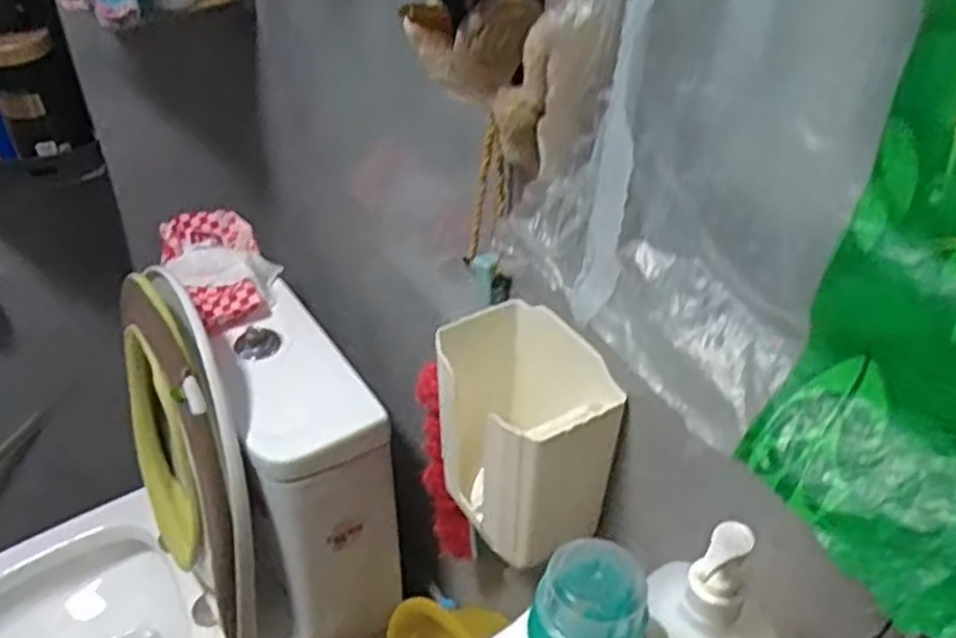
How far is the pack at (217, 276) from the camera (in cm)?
101.6
